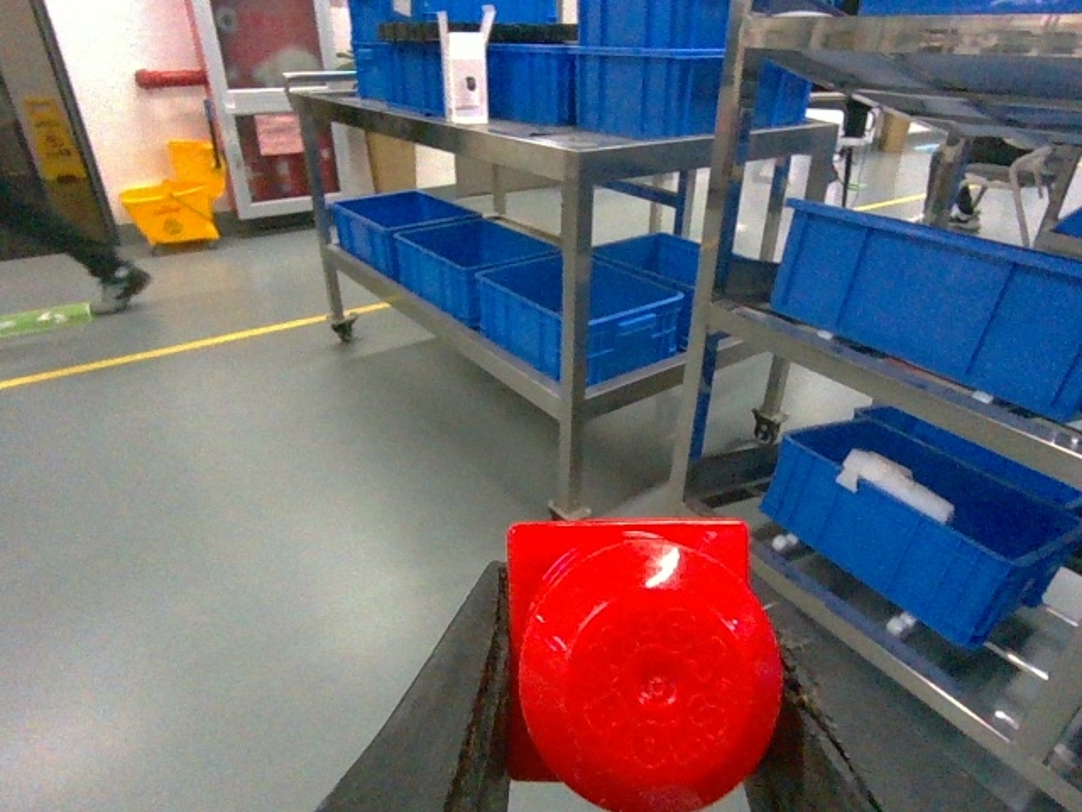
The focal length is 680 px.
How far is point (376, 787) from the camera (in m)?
0.061
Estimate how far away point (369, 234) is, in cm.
215.1
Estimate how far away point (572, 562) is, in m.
0.081
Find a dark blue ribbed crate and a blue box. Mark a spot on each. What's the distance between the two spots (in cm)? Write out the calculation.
Dark blue ribbed crate: at (964, 574), depth ≈ 101.7 cm
Blue box: at (978, 312), depth ≈ 85.3 cm
Difference in the image plane ≈ 37.7 cm
Depth difference = 101.7 − 85.3 = 16.4 cm
Total distance = √(difference in the image plane² + depth difference²) = √(37.7² + 16.4²) = 41.1 cm
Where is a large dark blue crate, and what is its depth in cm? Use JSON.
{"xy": [366, 232], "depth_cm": 215.9}
